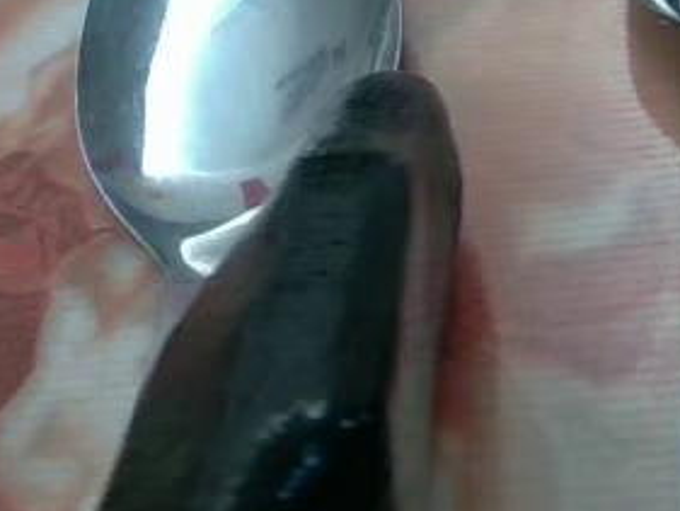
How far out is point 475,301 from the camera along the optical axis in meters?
0.10

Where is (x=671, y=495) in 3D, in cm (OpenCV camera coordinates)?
(3.0, 2.2, 8.7)

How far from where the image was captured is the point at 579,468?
0.302 feet

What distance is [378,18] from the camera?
12.4 cm

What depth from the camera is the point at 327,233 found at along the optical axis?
0.07m

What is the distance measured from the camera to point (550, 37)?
0.12m

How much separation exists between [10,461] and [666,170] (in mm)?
76

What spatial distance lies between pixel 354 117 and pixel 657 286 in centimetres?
3.7

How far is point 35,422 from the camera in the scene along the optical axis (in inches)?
4.34

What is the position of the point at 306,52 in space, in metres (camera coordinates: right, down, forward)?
(-0.004, -0.026, 0.123)

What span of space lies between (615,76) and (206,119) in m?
0.05

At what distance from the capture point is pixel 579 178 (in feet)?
0.35

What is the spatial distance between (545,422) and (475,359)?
1.0cm

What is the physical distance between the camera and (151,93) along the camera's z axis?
0.13 metres

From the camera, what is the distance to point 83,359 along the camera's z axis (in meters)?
0.11

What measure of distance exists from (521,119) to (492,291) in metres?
0.02

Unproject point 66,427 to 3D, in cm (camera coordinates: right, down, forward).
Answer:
(-2.8, 1.8, 10.9)
